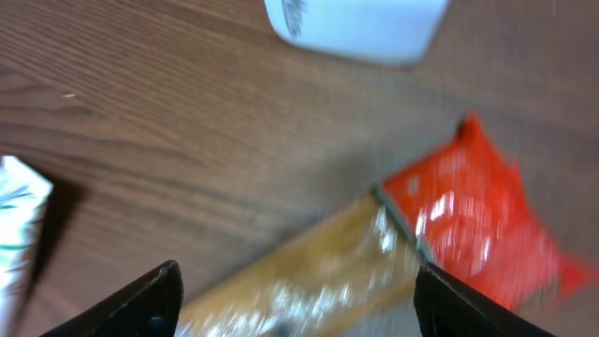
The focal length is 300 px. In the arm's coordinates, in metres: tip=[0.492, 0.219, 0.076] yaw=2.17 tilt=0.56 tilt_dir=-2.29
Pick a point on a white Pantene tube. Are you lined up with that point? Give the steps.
White Pantene tube: pixel (25, 188)
Where the gripper would land: (318, 243)
Gap right in the image ≈ -0.187 m
Gap up in the image ≈ 0.032 m
Image right, in the arm's axes = (cos(yaw), sin(yaw)) = (cos(2.17), sin(2.17)) = (-0.564, 0.826)
Image up, in the arm's axes = (-sin(yaw), cos(yaw)) = (-0.826, -0.564)
Move = gap right * image right + gap up * image up = -0.187 * (-0.564, 0.826) + 0.032 * (-0.826, -0.564) = (0.079, -0.173) m
New position = tip + move = (0.492, 0.219) + (0.079, -0.173) = (0.571, 0.046) m
Length of the move = sqrt(0.079^2 + (-0.173)^2) = 0.190 m
Lined up (within 0.02 m)? 0.190 >= 0.02, so no
